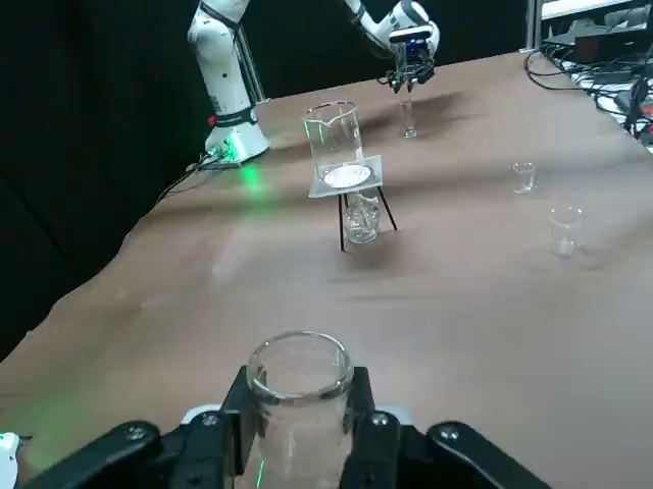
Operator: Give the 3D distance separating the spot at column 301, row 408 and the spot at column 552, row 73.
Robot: Roughly 1.479 m.
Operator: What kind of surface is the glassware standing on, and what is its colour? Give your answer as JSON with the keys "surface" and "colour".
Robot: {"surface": "table", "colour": "light brown"}
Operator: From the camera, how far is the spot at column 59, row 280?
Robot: Somewhere near 0.853 m.
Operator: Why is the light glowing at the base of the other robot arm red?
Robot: The light glowing at the base of that arm is green, not red.
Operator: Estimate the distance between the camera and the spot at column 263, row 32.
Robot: About 1.673 m.
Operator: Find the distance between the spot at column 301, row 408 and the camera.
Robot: I'd estimate 0.127 m.
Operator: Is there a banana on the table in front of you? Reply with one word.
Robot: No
